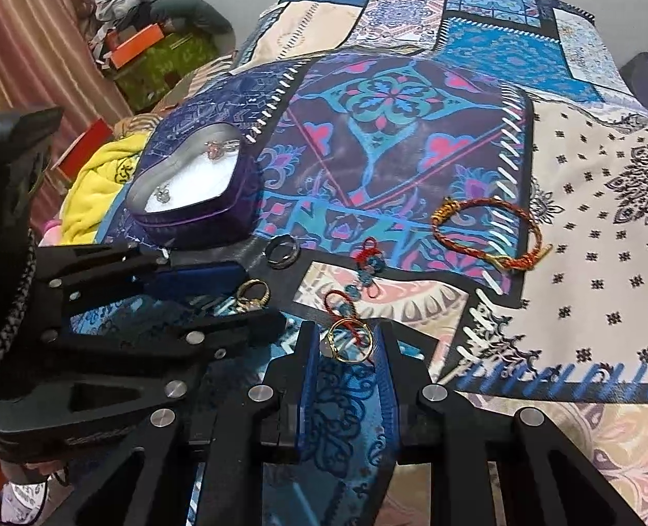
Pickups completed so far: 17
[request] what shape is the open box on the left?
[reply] It's heart-shaped.
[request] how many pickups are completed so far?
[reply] 17 pickups
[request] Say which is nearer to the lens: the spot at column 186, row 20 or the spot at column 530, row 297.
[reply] The spot at column 530, row 297.
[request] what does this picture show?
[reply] Black gripper jaws are reaching over a patterned patchwork cloth with some small jewelry pieces and an open box on it.
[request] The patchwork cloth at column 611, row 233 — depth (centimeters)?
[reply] About 11.2cm.
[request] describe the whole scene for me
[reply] A patchwork cover in blue, purple and cream is spread out with rings, a braided red and gold bracelet and an open purple box with a white lining on it. Black gripper parts come in from the left and bottom. Behind are a yellow cloth, a striped curtain and some clutter.
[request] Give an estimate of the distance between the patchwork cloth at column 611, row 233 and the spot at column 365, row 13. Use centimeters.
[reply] About 63.0cm.
